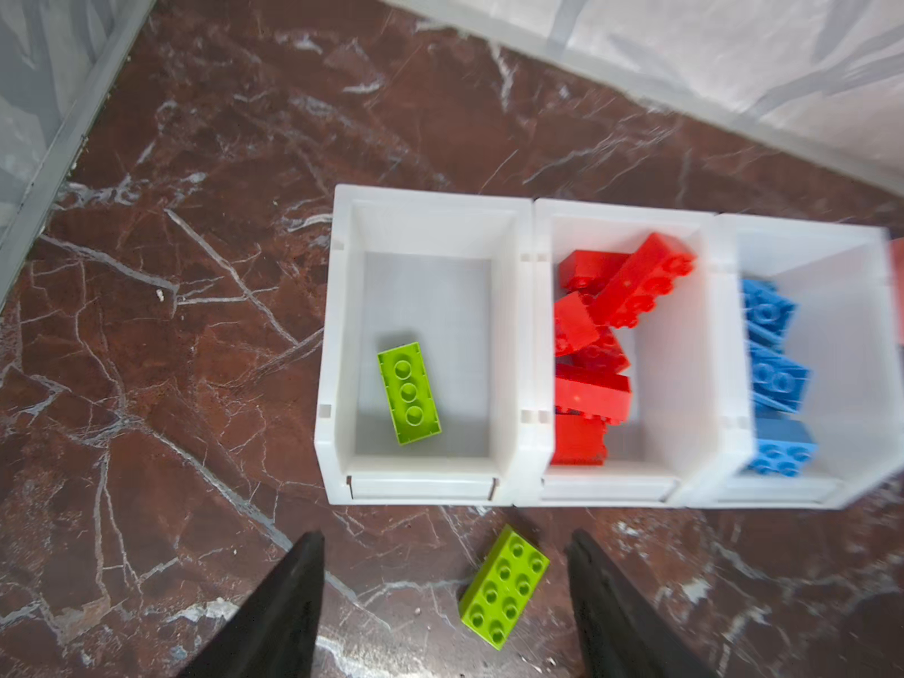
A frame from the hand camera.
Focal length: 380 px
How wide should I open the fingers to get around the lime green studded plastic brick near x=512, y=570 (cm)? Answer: About 3.7 cm.
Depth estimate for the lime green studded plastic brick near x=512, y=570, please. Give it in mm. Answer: About 258 mm.
